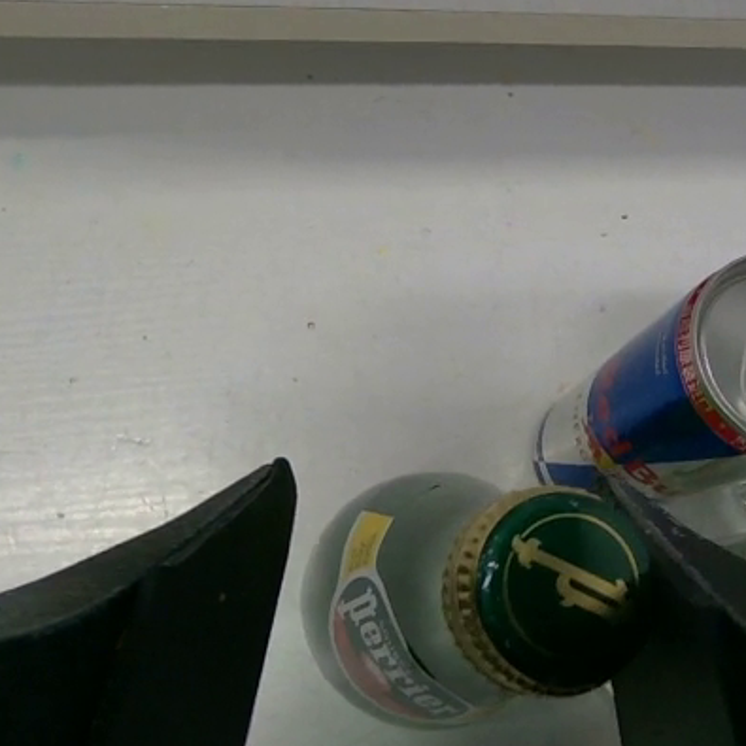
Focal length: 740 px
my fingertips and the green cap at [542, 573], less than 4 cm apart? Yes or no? No.
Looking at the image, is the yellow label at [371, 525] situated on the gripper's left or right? Left.
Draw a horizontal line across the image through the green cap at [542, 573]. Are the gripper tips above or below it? Above.
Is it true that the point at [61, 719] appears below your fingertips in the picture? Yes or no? Yes.
